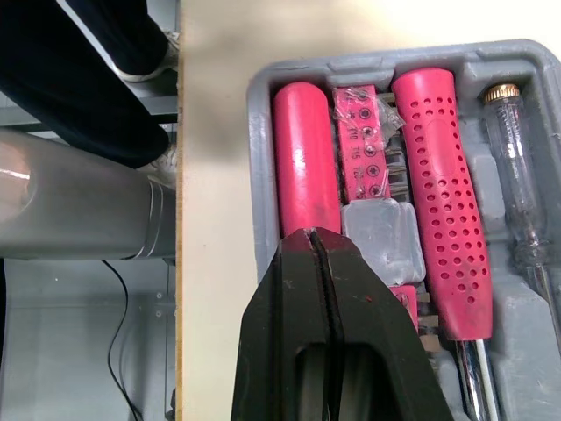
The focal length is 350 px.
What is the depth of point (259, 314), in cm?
6.4
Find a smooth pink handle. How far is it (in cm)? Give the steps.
Pixel: (304, 158)
Edge pixels: (276, 160), (334, 156)
Span in pixels = sqrt((334 - 276)^2 + (160 - 156)^2) = 58 px
Physical span ≈ 2.2 cm
Distance from the camera = focal length * physical span / span in pixels = 350 * 2.2 / 58 = 13.3 cm
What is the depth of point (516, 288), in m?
0.122
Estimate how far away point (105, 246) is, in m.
0.284
